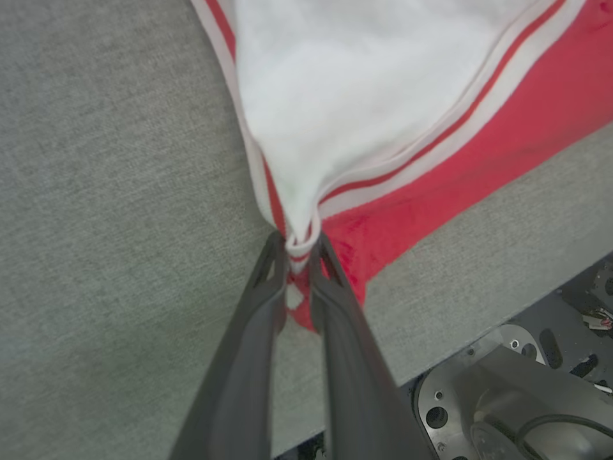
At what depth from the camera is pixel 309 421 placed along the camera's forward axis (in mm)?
138

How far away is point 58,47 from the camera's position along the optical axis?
91 mm

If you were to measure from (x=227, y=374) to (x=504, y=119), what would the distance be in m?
0.128

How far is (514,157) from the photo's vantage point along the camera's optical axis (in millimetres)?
130

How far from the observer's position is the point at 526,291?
15.5cm

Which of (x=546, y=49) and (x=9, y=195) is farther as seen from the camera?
(x=546, y=49)

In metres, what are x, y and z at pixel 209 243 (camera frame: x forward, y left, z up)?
(0.112, 0.035, -0.005)

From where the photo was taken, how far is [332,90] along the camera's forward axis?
97 millimetres

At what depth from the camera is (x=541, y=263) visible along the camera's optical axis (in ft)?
0.507

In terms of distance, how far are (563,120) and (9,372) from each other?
235 mm

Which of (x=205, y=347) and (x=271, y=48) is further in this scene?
(x=205, y=347)

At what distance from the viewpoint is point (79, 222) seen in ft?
0.327

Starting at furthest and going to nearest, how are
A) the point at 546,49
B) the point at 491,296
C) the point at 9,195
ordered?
1. the point at 491,296
2. the point at 546,49
3. the point at 9,195

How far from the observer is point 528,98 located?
12.2 cm

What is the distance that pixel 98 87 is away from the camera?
95mm

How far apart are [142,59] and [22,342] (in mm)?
106

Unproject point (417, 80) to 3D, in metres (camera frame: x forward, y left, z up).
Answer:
(0.106, -0.038, 0.051)

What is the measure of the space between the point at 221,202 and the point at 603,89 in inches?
6.64

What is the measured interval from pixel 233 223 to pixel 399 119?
6.7cm

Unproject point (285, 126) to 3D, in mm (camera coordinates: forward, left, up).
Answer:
(94, 6, 31)

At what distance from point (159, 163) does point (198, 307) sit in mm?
54

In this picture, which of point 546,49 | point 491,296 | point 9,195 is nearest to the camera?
point 9,195
